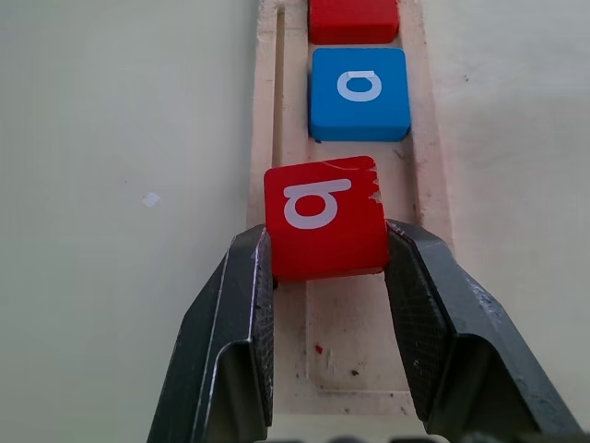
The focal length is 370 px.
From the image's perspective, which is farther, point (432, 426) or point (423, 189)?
point (423, 189)

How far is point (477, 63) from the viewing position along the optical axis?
14.1 cm

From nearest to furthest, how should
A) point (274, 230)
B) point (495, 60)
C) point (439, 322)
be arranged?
point (439, 322), point (274, 230), point (495, 60)

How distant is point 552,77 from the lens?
0.138 m

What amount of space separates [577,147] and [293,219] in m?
0.108

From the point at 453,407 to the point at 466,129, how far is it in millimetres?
100

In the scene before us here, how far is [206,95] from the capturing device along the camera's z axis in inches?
5.77

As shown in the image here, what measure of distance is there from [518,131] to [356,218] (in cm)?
8.0

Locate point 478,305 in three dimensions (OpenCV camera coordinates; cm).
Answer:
(3.3, 1.5, 6.2)

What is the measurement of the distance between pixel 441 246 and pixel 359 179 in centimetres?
3.2

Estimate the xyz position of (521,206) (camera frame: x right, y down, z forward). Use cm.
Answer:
(7.7, -0.5, 12.0)

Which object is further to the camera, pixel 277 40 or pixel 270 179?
pixel 277 40

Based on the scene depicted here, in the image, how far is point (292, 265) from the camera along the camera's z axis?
0.095 m

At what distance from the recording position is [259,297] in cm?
6.9

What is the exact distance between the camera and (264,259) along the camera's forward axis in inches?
3.36

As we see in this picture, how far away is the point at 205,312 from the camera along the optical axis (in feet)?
0.215

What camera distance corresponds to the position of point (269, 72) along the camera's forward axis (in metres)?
0.139

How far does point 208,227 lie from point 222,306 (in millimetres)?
66

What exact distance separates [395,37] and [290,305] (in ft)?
0.368

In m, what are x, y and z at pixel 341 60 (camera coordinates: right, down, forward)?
(0.018, -0.057, 0.129)

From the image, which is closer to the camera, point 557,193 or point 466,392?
point 466,392

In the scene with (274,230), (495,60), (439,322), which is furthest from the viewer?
(495,60)

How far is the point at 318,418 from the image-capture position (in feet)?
0.331
